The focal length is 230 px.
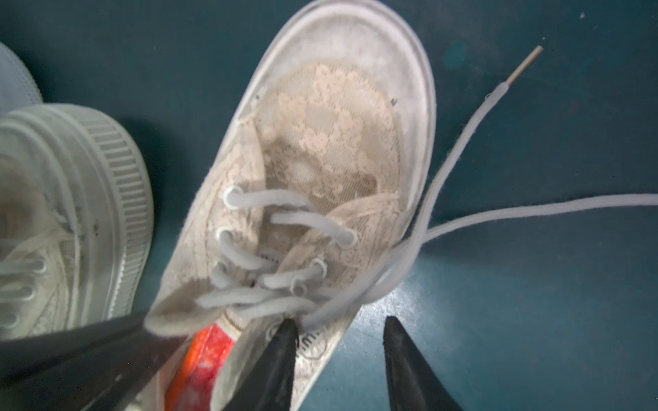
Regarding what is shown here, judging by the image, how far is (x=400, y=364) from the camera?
7.7 cm

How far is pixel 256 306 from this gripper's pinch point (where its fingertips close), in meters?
0.033

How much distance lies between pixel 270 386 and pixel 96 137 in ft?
0.565

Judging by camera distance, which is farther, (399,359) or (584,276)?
(584,276)

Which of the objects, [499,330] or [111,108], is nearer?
[499,330]

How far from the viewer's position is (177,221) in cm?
17.7

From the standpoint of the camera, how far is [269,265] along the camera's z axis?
3.94 inches

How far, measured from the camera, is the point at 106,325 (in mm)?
95

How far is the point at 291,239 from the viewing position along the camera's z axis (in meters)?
0.109

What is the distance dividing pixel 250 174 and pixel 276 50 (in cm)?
5.5

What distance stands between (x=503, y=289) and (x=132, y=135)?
0.907 feet

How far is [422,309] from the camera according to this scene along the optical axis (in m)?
0.150

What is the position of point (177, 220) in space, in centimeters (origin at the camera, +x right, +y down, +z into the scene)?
(-11.7, 1.2, 17.7)

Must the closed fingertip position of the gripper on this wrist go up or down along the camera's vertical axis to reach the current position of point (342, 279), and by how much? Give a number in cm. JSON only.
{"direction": "up", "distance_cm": 2.1}

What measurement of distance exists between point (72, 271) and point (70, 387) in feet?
0.288

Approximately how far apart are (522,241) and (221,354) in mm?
174

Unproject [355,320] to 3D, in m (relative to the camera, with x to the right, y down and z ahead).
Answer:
(0.018, 0.075, 0.160)

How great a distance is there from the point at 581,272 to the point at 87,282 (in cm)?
29.8

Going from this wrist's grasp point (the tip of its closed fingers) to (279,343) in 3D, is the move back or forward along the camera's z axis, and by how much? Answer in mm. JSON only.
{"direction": "back", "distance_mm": 20}

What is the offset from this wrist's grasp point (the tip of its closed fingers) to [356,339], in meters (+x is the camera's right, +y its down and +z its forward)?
(0.018, 0.038, 0.066)

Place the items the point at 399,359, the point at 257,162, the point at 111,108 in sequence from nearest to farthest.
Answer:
1. the point at 399,359
2. the point at 257,162
3. the point at 111,108

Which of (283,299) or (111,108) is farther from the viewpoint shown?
(111,108)

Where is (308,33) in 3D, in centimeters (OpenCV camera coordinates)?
(-1.0, -7.1, 10.3)

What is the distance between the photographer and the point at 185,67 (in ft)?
0.529

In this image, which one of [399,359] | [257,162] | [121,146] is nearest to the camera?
[399,359]

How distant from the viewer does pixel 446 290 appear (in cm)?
14.6

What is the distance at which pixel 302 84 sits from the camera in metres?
0.108
